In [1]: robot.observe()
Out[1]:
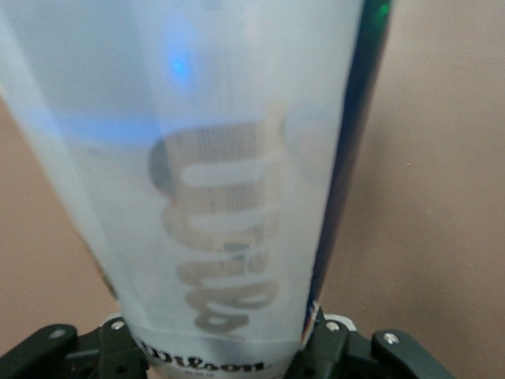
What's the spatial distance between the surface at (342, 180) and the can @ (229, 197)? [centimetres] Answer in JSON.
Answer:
{"result_cm": 18.8}
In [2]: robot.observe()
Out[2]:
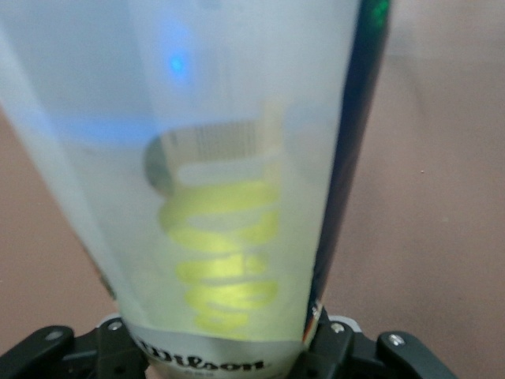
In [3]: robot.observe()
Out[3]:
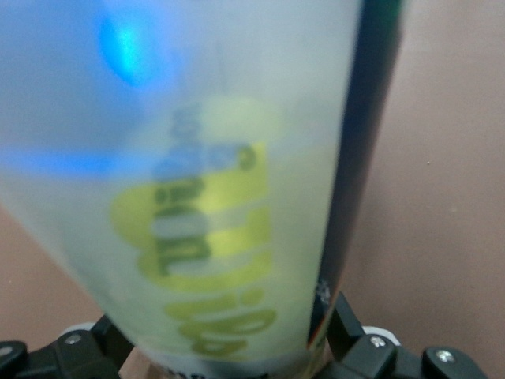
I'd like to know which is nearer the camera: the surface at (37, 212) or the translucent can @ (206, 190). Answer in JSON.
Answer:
{"result": "translucent can @ (206, 190)"}
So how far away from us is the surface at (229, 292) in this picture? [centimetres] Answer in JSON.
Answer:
{"result_cm": 10.4}
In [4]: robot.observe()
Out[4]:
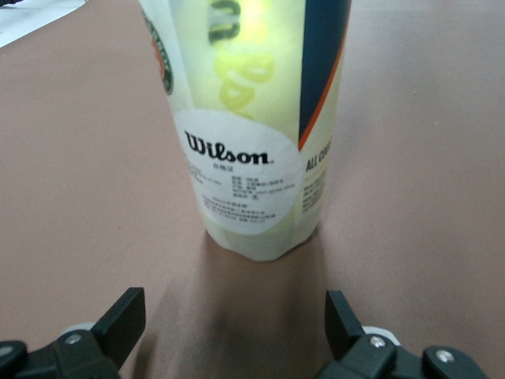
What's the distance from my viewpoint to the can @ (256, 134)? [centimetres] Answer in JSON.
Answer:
{"result_cm": 11.2}
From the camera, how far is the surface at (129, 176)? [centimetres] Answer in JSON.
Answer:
{"result_cm": 24.2}
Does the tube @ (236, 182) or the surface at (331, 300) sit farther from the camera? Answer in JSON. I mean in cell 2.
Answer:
{"result": "surface at (331, 300)"}
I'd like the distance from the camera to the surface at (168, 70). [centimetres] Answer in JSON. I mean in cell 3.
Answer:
{"result_cm": 20.2}
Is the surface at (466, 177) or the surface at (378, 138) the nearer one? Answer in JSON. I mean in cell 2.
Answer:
{"result": "surface at (466, 177)"}
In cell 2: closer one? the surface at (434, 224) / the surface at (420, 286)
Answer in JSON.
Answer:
{"result": "surface at (420, 286)"}
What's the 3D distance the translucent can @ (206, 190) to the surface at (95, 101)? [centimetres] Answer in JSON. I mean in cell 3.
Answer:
{"result_cm": 10.0}
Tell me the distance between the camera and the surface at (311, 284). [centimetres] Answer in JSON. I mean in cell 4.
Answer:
{"result_cm": 17.0}
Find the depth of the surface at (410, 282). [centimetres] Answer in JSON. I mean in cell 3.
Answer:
{"result_cm": 18.5}
